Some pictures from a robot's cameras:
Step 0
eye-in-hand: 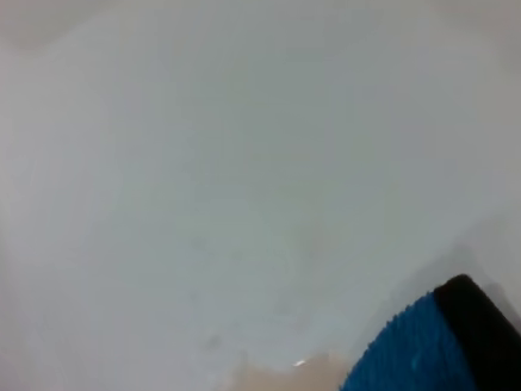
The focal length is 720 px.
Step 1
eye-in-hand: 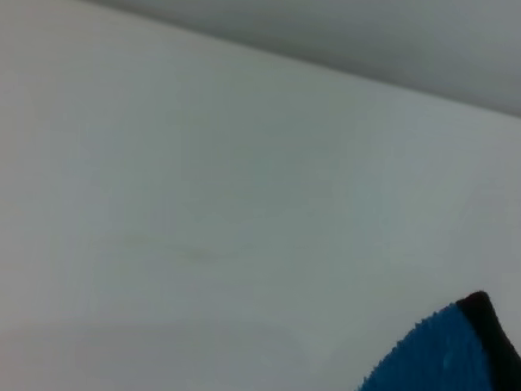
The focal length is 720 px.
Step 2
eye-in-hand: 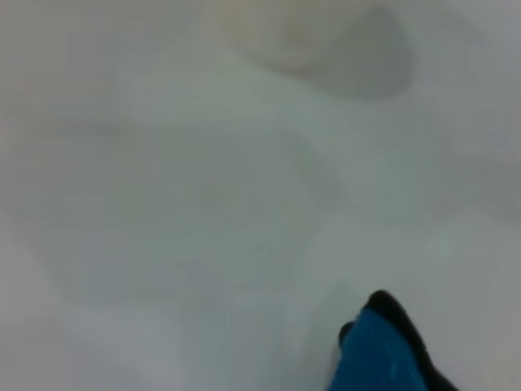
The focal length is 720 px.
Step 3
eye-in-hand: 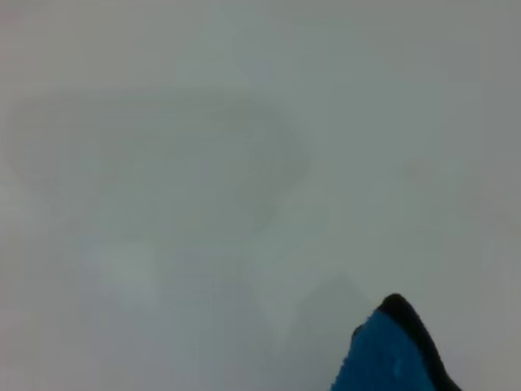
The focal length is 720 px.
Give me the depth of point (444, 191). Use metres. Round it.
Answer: 0.27 m
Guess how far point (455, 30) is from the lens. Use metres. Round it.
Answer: 0.32 m
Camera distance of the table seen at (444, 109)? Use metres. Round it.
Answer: 0.29 m
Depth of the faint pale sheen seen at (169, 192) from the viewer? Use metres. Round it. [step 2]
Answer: 0.22 m
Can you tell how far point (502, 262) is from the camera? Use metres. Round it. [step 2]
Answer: 0.27 m
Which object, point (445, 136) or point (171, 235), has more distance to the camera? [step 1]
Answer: point (445, 136)
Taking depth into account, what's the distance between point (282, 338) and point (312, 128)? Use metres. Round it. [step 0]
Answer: 0.07 m
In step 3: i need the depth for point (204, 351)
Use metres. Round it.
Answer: 0.22 m
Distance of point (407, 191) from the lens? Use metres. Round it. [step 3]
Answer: 0.27 m
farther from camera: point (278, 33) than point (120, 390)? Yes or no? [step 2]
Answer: yes
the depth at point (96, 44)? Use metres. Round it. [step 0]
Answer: 0.28 m
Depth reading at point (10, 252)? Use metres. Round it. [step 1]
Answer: 0.26 m
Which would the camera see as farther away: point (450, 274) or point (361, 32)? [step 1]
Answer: point (361, 32)
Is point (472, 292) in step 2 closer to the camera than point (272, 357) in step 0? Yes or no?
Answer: no
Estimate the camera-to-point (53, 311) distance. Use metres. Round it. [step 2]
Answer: 0.19 m
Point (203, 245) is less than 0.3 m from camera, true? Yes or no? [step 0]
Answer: yes
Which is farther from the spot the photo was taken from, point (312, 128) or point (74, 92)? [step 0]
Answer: point (74, 92)
